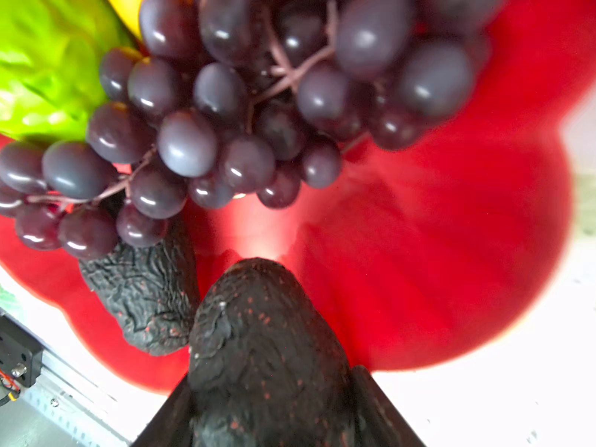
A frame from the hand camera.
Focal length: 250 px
Say which is more distant from the camera: the blackish avocado-like fruit near 268,332 or the spot at pixel 409,242.
=> spot at pixel 409,242
distance from camera to the spot at pixel 249,75 (cm)? Leave out the unit.
=> 8.2
depth from camera for the spot at pixel 206,95
Give it in cm. Leave out the unit.
=> 7.4
